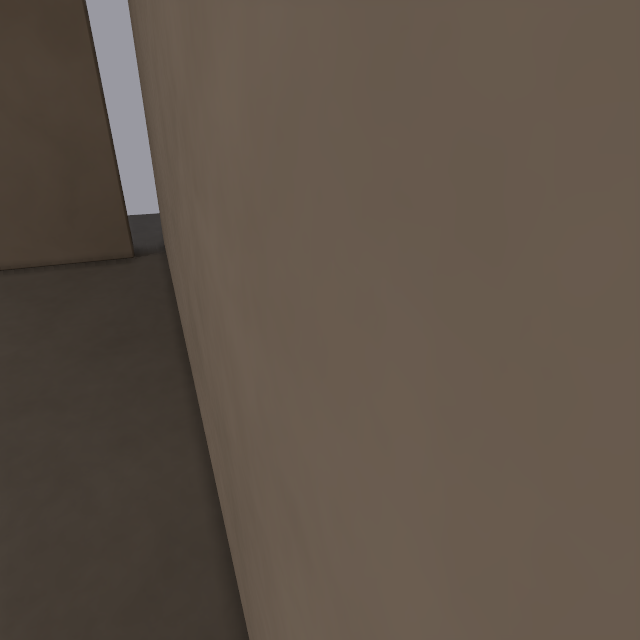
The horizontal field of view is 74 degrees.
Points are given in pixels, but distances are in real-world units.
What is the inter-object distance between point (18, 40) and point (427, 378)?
1.939 meters

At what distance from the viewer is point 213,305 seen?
1.577 ft

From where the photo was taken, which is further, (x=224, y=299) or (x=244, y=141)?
(x=224, y=299)

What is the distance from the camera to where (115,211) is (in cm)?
183.8

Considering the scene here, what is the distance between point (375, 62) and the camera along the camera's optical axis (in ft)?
0.314

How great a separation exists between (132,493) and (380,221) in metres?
1.116

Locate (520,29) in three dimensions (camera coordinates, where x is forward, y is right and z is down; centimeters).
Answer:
(6.0, 2.8, -4.1)

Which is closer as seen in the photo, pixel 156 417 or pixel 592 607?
pixel 592 607

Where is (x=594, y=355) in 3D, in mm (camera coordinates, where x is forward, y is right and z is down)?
(57, 37, 5)

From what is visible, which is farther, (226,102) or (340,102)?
(226,102)

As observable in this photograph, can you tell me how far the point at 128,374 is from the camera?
135.0cm

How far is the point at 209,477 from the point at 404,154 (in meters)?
1.110

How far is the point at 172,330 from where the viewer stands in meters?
1.553

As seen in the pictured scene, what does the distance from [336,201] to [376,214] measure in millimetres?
25

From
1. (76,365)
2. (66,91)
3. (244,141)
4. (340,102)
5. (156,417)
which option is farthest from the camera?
(66,91)

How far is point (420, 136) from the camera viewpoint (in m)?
0.085

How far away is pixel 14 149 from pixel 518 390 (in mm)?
2026

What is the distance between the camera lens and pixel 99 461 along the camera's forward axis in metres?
1.085

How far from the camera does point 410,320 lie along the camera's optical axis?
0.324 ft

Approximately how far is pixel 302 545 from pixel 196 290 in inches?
19.75

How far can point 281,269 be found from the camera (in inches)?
7.67

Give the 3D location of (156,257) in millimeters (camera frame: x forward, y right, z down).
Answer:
(2004, -770, -294)

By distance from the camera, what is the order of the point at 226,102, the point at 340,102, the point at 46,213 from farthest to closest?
the point at 46,213 → the point at 226,102 → the point at 340,102
